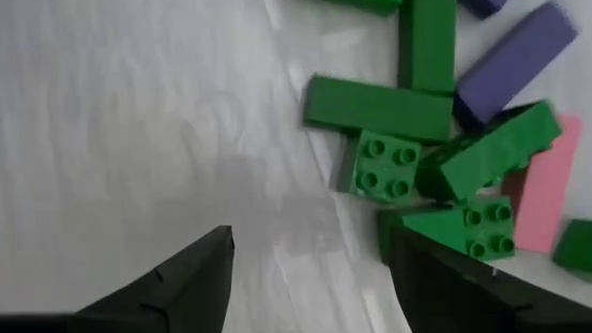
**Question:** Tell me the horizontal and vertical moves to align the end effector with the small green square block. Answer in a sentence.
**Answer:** 4.4 cm to the right and 0.7 cm up should do it.

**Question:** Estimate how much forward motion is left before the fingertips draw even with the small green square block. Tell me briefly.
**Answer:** The small green square block is 6.6 cm ahead.

